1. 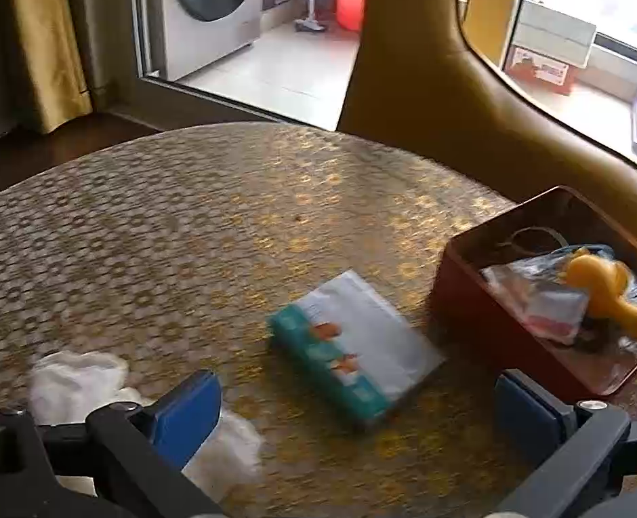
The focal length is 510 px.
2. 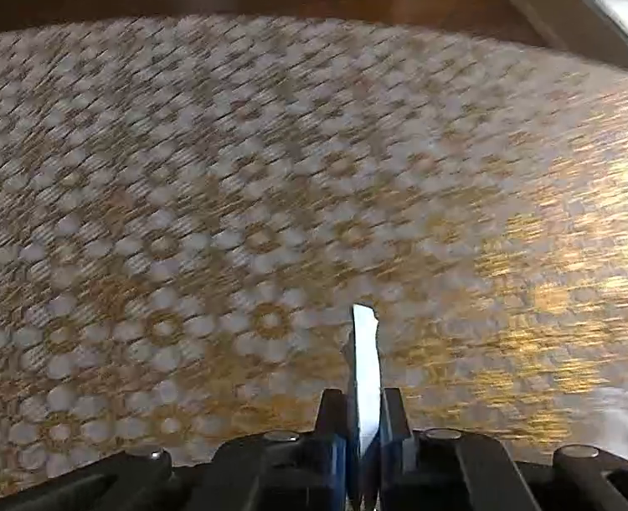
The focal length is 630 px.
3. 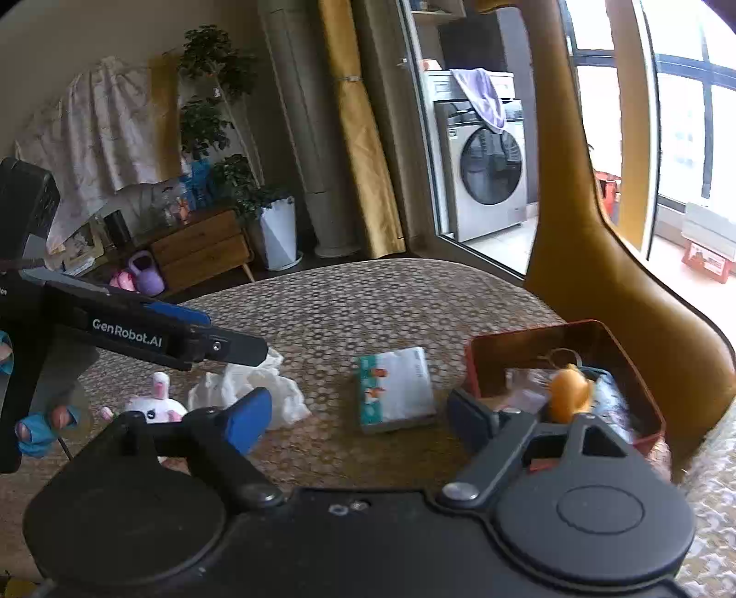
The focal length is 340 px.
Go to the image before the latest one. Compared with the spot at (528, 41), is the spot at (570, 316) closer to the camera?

Yes

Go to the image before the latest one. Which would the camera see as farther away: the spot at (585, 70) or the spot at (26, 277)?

spot at (585, 70)

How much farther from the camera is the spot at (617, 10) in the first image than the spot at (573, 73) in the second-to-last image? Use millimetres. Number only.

1431

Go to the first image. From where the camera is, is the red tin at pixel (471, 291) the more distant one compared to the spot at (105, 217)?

No

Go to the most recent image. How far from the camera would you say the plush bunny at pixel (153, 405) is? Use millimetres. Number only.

353

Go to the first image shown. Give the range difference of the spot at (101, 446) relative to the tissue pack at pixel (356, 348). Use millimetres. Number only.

-288

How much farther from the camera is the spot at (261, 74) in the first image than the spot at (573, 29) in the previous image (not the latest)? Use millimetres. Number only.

626

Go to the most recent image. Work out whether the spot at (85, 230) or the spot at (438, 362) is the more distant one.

spot at (85, 230)

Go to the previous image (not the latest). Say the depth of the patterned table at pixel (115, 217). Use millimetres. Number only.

316

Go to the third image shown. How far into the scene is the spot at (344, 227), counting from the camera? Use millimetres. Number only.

1865

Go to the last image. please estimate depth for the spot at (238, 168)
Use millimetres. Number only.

1686

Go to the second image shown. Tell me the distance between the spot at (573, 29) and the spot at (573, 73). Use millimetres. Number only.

1008

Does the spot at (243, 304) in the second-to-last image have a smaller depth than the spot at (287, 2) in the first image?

Yes

